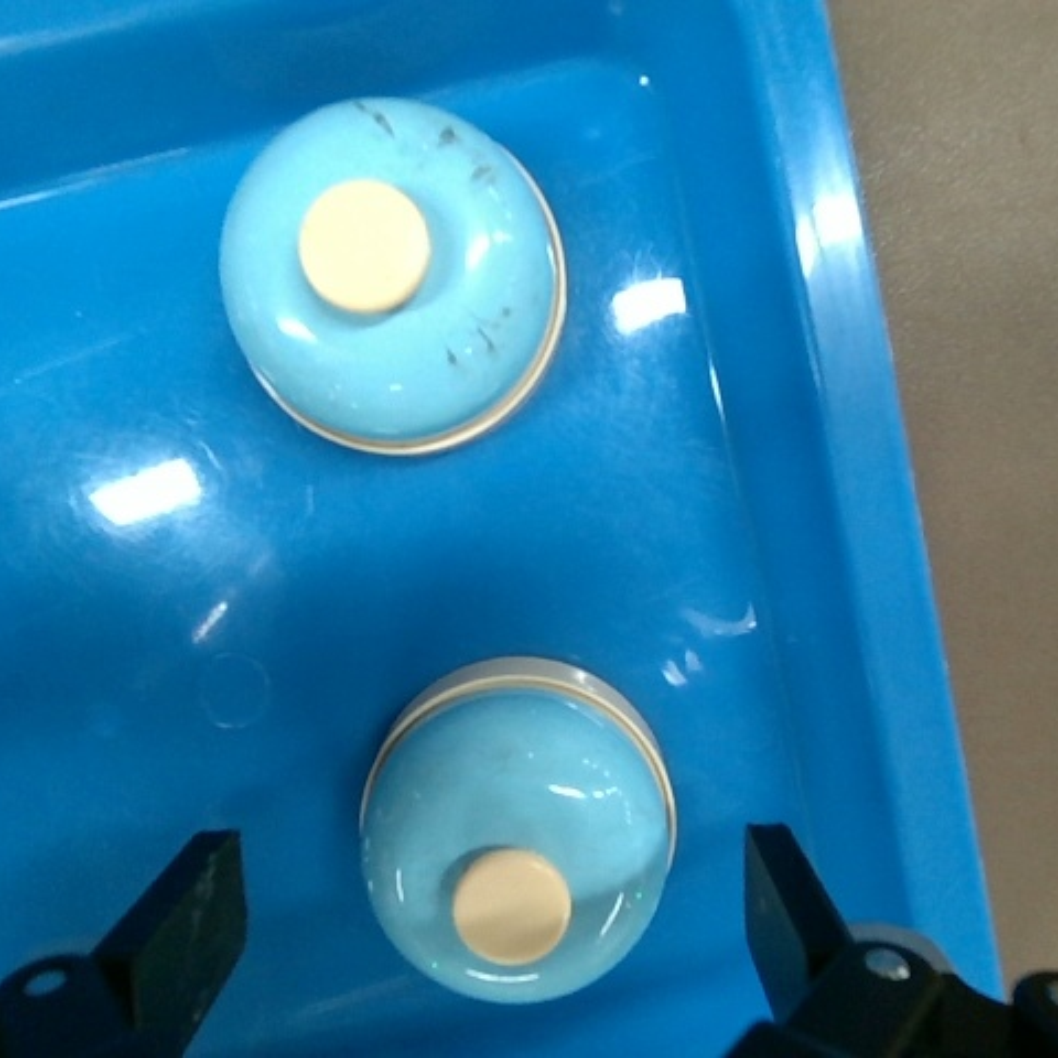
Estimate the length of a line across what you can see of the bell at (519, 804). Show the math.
Real size ~ 6.4 cm
Opposite edges: (519, 657), (519, 1003)
Size in pixels = 1003 - 657 = 346 px
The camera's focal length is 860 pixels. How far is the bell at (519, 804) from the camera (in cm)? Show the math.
Distance from the camera = focal length * real size / size in pixels = 860 * 6.4 / 346 = 15.9 cm
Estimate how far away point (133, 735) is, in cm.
18.2
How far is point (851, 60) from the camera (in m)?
0.170
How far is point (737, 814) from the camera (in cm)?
18.4
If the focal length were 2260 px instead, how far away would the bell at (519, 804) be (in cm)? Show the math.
Distance from the camera = focal length * real size / size in pixels = 2260 * 6.4 / 346 = 41.8 cm
